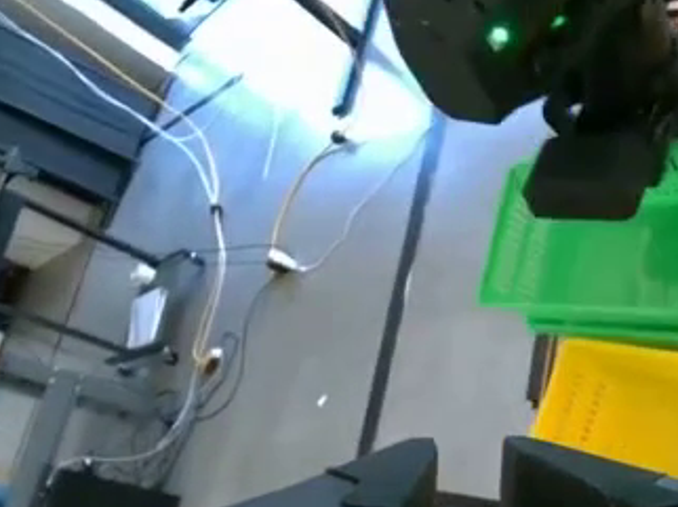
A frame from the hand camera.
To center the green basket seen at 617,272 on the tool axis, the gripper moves 0.150 meters right and 0.061 meters down.
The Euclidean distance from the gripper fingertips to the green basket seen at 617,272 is 0.443 meters.
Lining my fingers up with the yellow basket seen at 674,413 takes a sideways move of 0.189 meters right.
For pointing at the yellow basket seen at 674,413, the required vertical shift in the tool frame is down.
